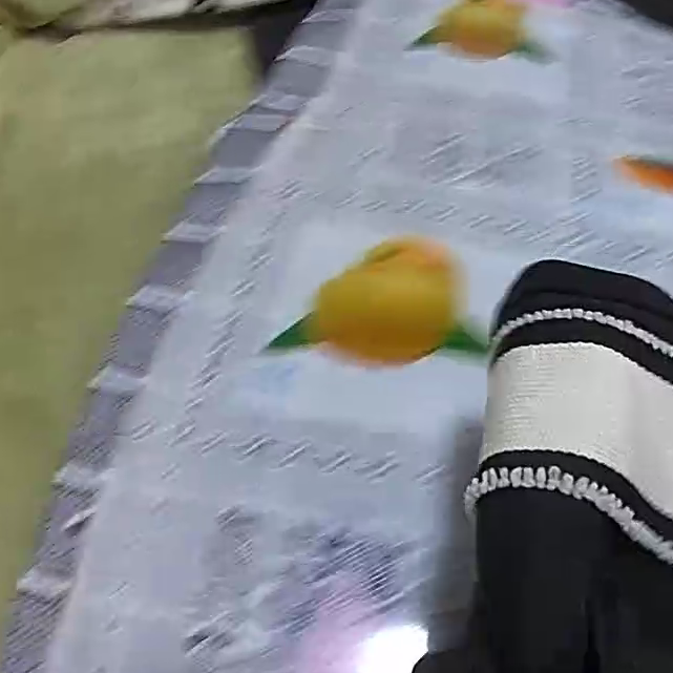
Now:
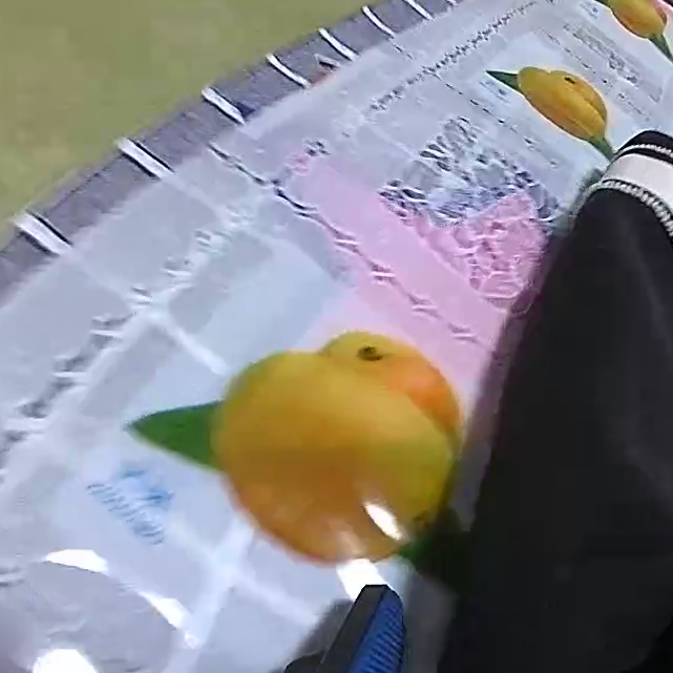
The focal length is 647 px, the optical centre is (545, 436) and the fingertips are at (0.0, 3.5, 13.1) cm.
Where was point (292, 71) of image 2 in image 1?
[49, 578]
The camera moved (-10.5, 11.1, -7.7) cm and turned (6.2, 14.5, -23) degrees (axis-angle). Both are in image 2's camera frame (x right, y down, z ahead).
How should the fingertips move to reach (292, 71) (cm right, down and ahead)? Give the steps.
In image 1: (49, 578)
Lens distortion: too large to triangulate
Depth ≈ 17.7 cm
Right of the camera ≈ -8.4 cm
Down from the camera ≈ -12.0 cm
From the fingertips = (right, down, depth) − fingertips = (-8.4, -12.0, 17.7) − (0.0, 3.5, 13.1) = (-8.4, -15.5, 4.6) cm
Between the fingers? no
